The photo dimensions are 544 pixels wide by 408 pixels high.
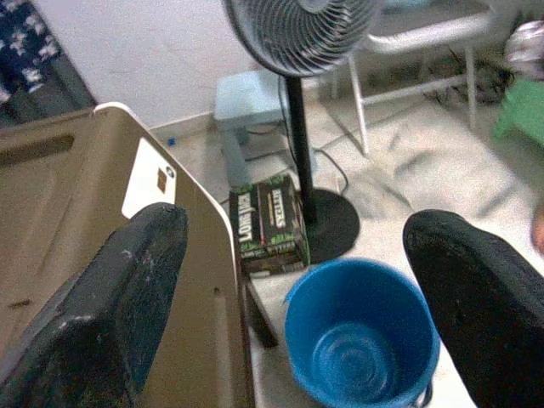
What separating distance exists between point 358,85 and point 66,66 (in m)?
0.974

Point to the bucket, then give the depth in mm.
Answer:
(361, 332), 815 mm

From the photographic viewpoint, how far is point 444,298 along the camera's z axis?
82mm

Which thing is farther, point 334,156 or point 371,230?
point 334,156

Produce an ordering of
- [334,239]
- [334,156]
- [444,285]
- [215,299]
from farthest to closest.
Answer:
1. [334,156]
2. [334,239]
3. [215,299]
4. [444,285]

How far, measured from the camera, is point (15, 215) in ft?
0.823

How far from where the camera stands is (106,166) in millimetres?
253

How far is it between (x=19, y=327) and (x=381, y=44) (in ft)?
3.445

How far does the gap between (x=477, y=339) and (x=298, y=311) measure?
0.650 metres

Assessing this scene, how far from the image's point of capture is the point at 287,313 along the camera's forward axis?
2.085 feet

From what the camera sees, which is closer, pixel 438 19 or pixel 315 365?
pixel 315 365

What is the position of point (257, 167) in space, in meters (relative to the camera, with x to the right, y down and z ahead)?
(-0.059, -0.131, 1.264)

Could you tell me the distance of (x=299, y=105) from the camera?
2.499 ft

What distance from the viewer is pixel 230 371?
0.934 feet

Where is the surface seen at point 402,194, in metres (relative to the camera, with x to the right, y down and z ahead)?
(0.406, -0.030, 1.085)

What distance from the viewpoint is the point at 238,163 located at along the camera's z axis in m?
1.159

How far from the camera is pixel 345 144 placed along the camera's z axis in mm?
1281

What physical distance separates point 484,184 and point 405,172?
232 mm
